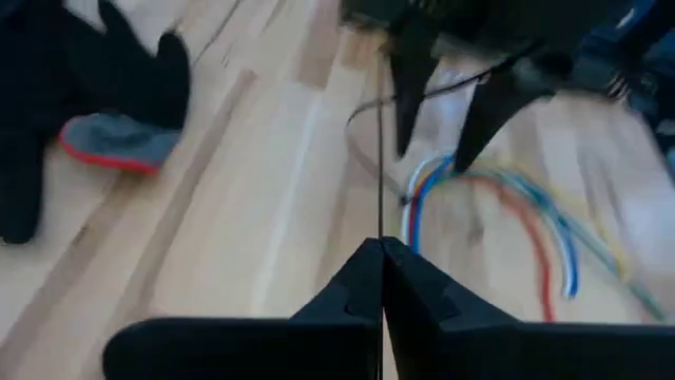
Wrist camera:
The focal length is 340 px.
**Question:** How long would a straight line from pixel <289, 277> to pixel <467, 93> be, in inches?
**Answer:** 12.9

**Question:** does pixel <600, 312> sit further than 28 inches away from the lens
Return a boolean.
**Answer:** false

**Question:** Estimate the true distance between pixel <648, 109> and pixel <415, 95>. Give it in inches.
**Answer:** 20.3

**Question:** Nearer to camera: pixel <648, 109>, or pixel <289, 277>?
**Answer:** pixel <289, 277>

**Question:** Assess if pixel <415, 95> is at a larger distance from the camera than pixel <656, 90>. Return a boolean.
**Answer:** false

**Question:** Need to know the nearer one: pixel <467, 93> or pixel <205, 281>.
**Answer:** pixel <205, 281>

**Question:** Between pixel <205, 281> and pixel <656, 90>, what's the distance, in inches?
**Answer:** 28.8

